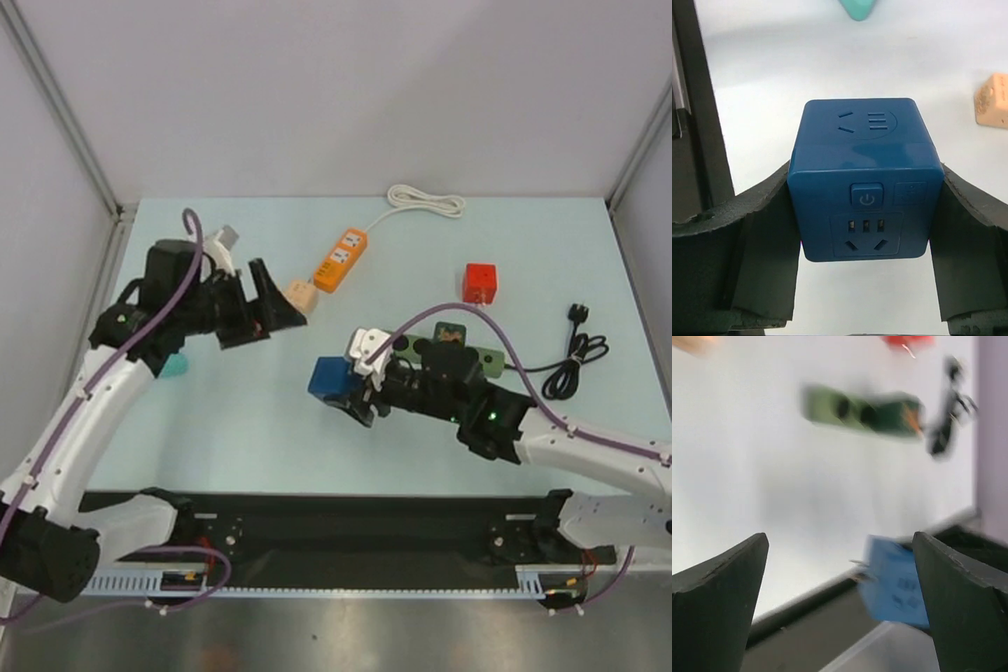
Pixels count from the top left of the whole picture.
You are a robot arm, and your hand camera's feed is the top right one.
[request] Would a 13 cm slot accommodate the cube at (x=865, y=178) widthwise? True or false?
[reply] True
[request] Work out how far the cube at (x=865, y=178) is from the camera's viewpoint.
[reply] 0.108 m
